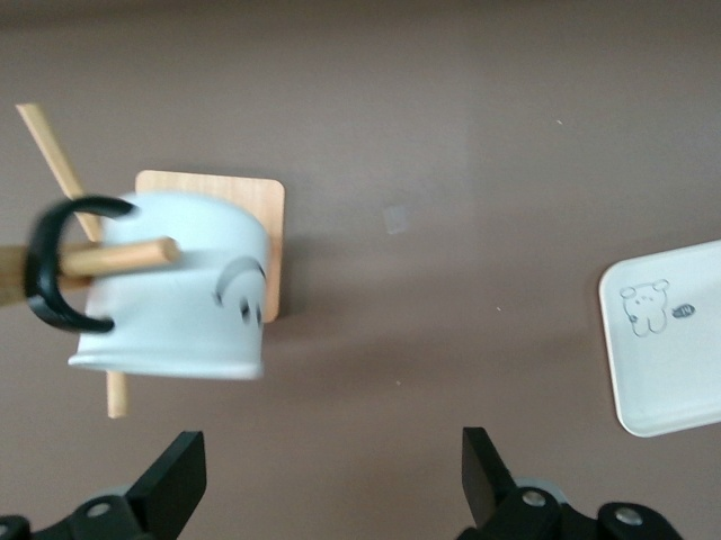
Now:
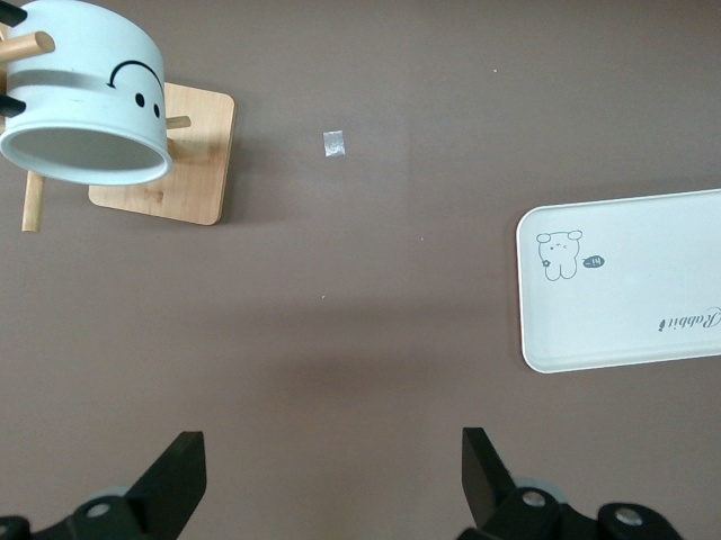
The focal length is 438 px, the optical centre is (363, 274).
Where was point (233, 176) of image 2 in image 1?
[289, 265]
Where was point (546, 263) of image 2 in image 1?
[634, 319]
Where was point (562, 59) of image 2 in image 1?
[630, 101]
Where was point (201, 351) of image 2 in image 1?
[271, 456]
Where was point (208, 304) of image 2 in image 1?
[275, 405]
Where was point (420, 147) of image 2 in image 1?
[488, 212]
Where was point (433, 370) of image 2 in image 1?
[523, 446]
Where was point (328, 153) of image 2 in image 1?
[389, 229]
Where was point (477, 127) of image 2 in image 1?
[546, 184]
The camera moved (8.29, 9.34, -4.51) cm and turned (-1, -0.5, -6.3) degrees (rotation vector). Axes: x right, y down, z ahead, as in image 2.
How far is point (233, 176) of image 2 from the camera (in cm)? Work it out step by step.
Match in image 1: (289, 265)
Lens distortion: small
Corrected for the turn = (289, 265) rotated by (1, 0.5, 6.3) degrees = (295, 250)
Shift in y = 250 - 176 = 74 px
Pixels from centre = 250 - 274 = -24 px
Depth = (focal length × move down - pixels from centre × move ahead) / shift = (438 × 9.34 - (-24) × (-4.51)) / 74 = (4090.92 - 108.24) / 74 = 3982.68 / 74 = 53.8 cm
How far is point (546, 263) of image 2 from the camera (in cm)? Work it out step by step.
Match in image 1: (634, 319)
Lens distortion: small
Corrected for the turn = (634, 319) rotated by (1, 0.5, 6.3) degrees = (633, 341)
Shift in x = 633 - 546 = 87 px
Pixels from centre = 633 - 363 = 270 px
Depth = (focal length × move right - pixels from centre × move ahead) / shift = (438 × 8.29 - 270 × (-4.51)) / 87 = (3631.02 - (-1217.7)) / 87 = 4848.72 / 87 = 55.7 cm
